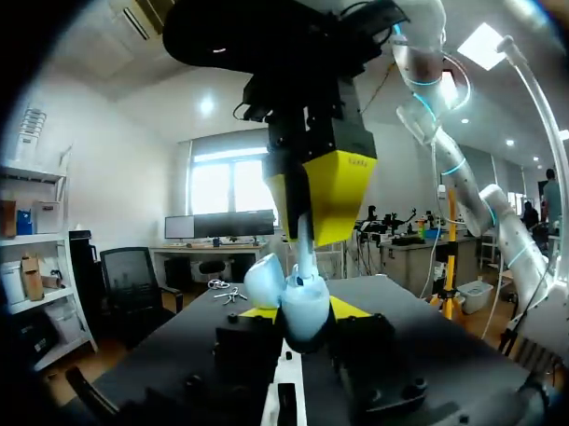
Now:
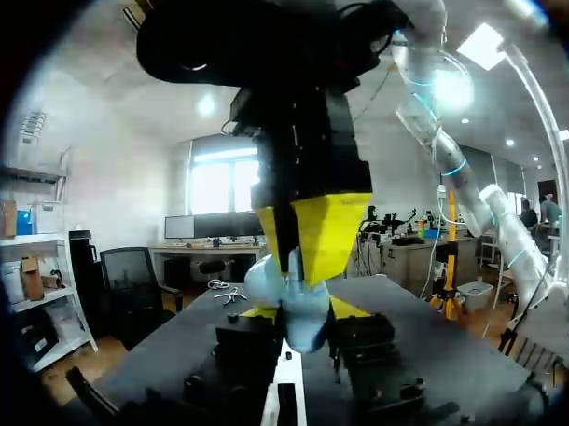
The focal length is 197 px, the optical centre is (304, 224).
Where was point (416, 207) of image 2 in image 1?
[416, 207]
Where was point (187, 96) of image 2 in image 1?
[187, 96]
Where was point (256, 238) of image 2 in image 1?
[256, 238]
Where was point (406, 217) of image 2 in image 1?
[406, 217]
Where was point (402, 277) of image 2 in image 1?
[402, 277]
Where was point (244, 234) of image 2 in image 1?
[244, 234]
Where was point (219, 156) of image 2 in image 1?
[219, 156]
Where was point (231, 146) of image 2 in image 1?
[232, 146]
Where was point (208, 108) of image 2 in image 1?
[208, 108]
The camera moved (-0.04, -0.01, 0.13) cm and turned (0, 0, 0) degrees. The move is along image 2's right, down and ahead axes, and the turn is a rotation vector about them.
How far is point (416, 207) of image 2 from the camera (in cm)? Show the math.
Same point in image 1: (416, 207)
Lens distortion: too large to triangulate
Estimated depth ≈ 278.2 cm
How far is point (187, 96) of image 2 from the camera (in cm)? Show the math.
Same point in image 1: (187, 96)
Lens distortion: too large to triangulate
Estimated depth ≈ 170.4 cm
